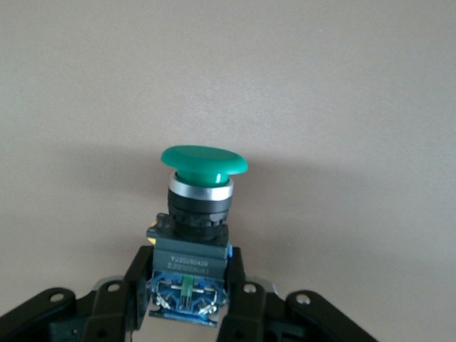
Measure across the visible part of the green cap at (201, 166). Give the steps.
Real size ≈ 3.7 cm
Endpoints: (163, 162), (245, 171)
Size in pixels = √((245 − 163)² + (171 − 162)²) = 82 px
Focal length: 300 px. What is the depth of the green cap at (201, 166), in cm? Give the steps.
Distance = focal length × real size ÷ size in pixels = 300 × 3.7 ÷ 82 = 13.5 cm
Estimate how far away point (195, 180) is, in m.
0.133
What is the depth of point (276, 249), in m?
0.214
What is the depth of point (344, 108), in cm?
20.6
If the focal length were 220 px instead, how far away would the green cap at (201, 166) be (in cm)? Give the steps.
Distance = focal length × real size ÷ size in pixels = 220 × 3.7 ÷ 82 = 9.9 cm
